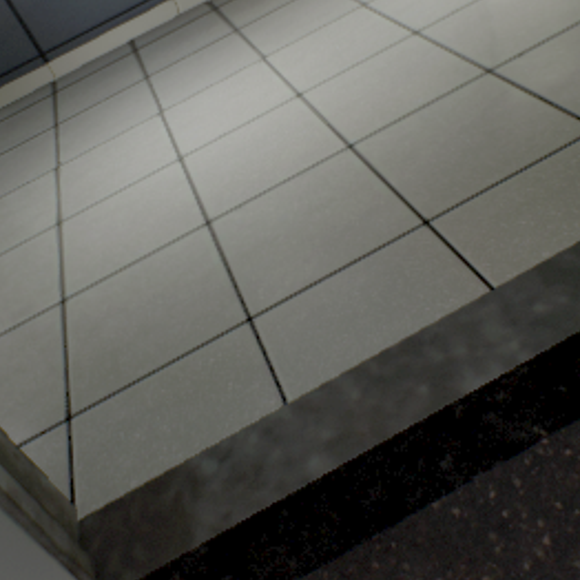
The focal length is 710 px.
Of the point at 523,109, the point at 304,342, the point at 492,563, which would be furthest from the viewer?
the point at 523,109

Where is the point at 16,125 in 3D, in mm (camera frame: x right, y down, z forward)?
(-1440, -876, 3568)

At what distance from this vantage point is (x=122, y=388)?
1786 mm

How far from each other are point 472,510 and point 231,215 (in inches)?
46.3

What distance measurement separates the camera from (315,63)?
271 centimetres

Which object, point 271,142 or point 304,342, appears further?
point 271,142

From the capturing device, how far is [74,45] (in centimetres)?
384

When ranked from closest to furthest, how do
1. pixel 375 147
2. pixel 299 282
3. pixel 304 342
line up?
pixel 304 342
pixel 299 282
pixel 375 147

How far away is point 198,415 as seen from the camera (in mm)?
1628

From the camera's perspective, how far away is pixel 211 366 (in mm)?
1720

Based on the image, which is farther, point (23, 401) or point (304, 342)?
point (23, 401)

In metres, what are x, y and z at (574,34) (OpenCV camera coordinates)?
(0.88, -0.80, 2.14)

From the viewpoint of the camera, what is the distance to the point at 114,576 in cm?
142

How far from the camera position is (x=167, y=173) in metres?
2.51

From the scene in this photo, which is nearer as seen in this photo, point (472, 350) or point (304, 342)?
point (472, 350)

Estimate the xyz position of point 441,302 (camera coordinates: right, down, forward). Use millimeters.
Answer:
(327, 13, 1585)

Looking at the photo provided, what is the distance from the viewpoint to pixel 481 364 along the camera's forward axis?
4.71ft

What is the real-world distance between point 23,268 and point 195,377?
40.3 inches

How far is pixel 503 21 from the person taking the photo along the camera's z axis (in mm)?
2369

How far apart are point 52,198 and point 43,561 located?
5.97ft

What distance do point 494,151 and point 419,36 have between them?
0.86 meters

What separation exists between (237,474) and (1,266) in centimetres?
144

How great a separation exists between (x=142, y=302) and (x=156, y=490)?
0.63m
